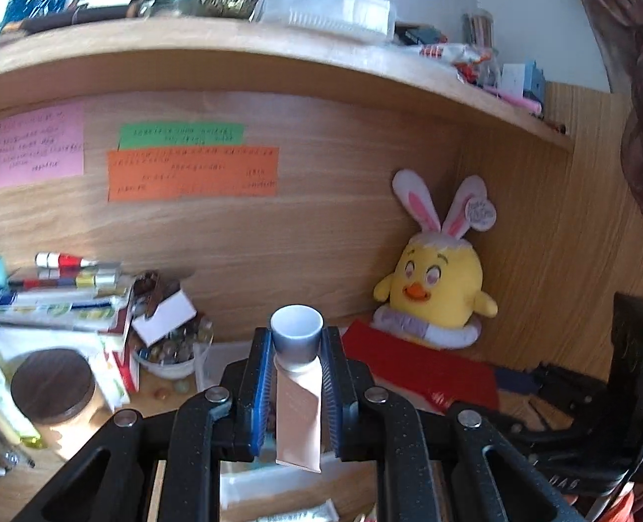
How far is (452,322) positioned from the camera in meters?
0.400

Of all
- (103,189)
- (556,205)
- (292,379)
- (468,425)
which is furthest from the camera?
(556,205)

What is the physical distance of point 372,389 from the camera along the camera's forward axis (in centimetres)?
8.4

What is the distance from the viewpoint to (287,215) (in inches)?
15.83

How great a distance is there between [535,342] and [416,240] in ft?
0.826

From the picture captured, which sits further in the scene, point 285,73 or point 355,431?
point 285,73

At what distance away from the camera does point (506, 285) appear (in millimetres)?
416

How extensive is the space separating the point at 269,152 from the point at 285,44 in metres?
0.244

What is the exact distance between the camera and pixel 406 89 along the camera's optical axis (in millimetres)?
179

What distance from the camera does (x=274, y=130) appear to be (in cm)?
34.2

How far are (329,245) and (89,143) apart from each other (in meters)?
0.353

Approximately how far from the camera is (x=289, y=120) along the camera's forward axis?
34.4cm

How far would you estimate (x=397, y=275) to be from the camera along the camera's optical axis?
1.556 feet

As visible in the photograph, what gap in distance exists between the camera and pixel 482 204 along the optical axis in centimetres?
42.6

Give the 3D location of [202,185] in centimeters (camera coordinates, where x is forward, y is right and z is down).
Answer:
(33.5, -13.9, -9.0)

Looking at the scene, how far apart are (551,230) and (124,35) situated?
1.583ft

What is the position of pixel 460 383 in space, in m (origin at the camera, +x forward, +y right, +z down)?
(0.182, 0.096, 0.083)

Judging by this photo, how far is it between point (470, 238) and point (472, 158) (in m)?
0.134

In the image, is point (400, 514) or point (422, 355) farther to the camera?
point (422, 355)

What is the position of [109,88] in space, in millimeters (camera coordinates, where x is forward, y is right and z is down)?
(200, -193, -163)

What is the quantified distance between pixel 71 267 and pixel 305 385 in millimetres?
329

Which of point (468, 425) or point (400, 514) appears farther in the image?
point (468, 425)

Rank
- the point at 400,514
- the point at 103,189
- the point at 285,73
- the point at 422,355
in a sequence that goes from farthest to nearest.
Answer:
the point at 103,189 > the point at 422,355 > the point at 285,73 > the point at 400,514
